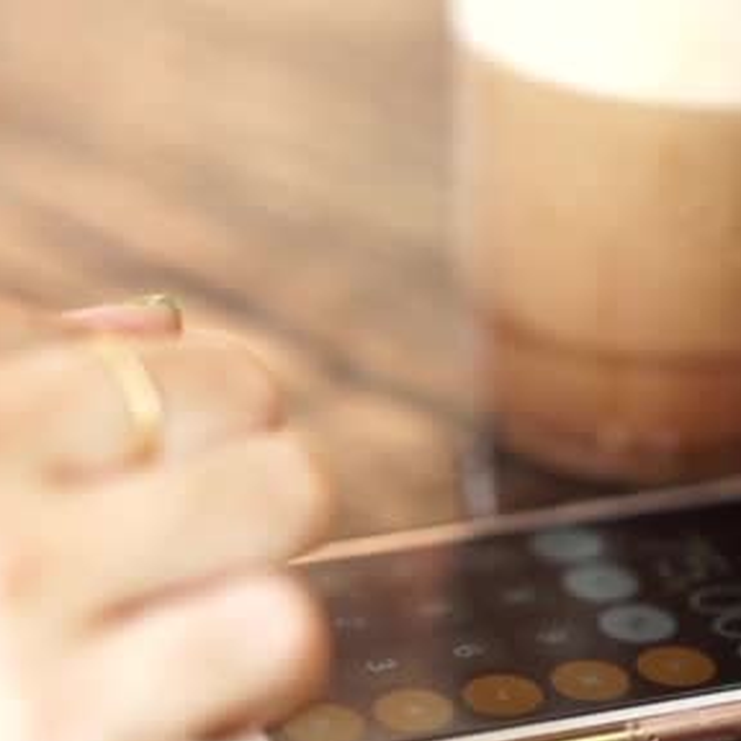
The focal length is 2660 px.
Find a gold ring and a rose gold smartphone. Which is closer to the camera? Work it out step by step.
Gold ring: at (135, 394), depth ≈ 35.9 cm
Rose gold smartphone: at (618, 641), depth ≈ 41.3 cm
Comparison: 35.9 < 41.3
Closer: gold ring
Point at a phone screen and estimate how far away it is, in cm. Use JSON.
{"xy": [582, 626], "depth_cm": 41.8}
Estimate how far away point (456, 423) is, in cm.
49.6
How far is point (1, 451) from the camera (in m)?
0.350
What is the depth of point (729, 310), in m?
0.471
